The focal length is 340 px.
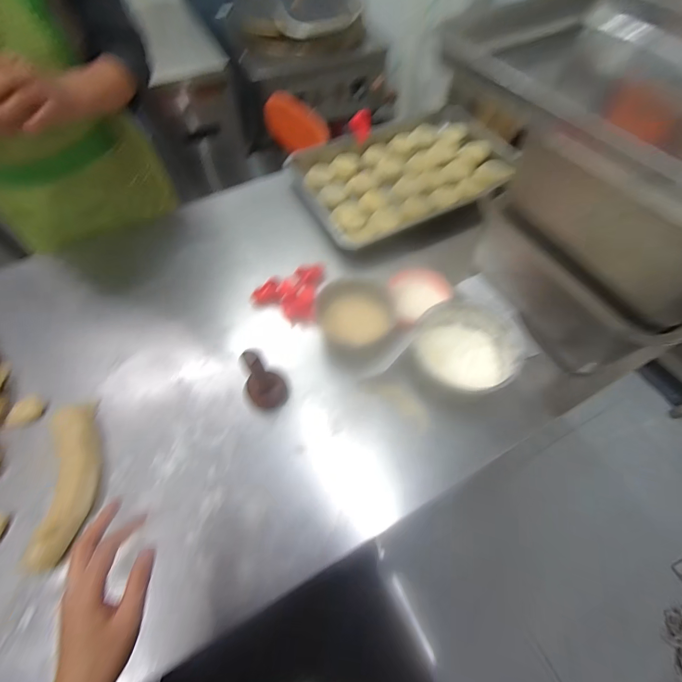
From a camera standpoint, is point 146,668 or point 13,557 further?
point 13,557

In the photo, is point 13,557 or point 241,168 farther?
point 241,168

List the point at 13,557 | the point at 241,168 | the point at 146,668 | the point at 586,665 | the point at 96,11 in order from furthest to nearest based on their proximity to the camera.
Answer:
1. the point at 241,168
2. the point at 586,665
3. the point at 96,11
4. the point at 13,557
5. the point at 146,668

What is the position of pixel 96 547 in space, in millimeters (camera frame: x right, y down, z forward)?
(-232, 195, 318)

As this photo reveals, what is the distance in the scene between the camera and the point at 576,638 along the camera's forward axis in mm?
1088

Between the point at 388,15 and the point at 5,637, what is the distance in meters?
2.231

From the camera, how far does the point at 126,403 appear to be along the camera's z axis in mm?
545

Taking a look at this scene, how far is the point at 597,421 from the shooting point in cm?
129.1

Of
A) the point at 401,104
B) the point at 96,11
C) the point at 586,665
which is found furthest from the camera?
the point at 401,104

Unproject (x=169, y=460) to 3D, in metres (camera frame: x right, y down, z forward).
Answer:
(-0.257, 0.179, 0.501)

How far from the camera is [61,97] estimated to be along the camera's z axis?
513mm

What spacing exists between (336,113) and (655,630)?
7.319 ft

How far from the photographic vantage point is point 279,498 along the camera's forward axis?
18.90 inches

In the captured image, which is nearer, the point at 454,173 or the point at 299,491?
the point at 299,491

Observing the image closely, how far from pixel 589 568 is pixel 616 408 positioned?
1.904 feet

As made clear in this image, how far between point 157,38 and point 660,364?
220.2cm

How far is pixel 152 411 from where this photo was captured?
538 millimetres

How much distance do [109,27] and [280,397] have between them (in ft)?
2.429

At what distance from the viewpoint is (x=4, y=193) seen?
60.2 centimetres

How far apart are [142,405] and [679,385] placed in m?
1.704

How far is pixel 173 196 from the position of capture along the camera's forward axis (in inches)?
35.20

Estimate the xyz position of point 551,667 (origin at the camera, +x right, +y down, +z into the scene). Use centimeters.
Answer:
(66.8, 103.5, 106.4)

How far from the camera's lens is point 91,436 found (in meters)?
0.511
